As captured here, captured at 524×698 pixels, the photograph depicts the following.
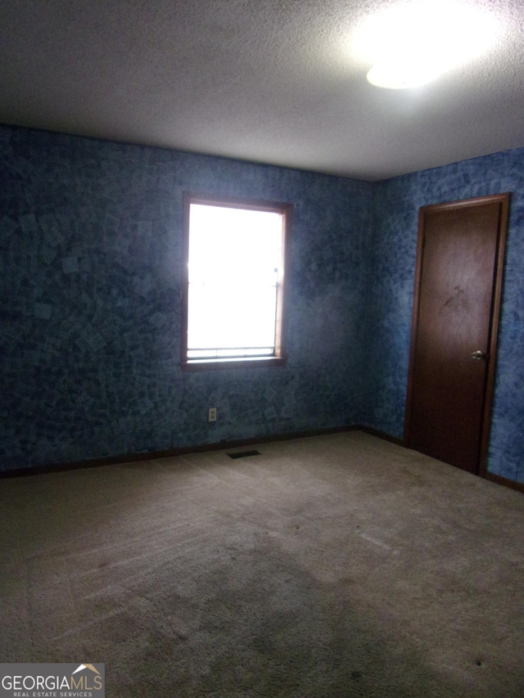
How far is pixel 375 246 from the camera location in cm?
487

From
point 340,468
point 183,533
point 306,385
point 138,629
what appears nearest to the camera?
point 138,629

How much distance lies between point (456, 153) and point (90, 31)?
2.68 metres

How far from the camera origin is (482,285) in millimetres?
3803

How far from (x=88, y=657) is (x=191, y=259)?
2855 millimetres

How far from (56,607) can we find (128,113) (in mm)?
2624

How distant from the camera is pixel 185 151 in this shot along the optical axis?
12.6ft

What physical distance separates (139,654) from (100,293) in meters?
2.45

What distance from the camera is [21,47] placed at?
2197 millimetres

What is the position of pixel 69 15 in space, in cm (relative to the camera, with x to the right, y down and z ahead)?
(-73, -127, 192)

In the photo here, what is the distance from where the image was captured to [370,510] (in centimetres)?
320

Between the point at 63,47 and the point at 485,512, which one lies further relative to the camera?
the point at 485,512

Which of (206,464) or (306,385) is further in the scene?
(306,385)

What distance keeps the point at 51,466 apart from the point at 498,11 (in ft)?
11.7

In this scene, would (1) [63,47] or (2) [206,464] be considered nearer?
(1) [63,47]

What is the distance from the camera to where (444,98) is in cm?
260

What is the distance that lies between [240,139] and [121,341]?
1672 mm

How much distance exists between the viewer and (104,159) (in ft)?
11.7

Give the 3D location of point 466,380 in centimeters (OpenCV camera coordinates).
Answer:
(160, 25, 395)

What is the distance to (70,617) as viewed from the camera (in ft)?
6.78

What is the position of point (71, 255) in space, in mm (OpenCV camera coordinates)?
(-1328, -651, 3523)

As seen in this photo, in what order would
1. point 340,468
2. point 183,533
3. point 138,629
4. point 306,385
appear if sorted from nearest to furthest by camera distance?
point 138,629, point 183,533, point 340,468, point 306,385

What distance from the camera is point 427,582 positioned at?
7.95 feet
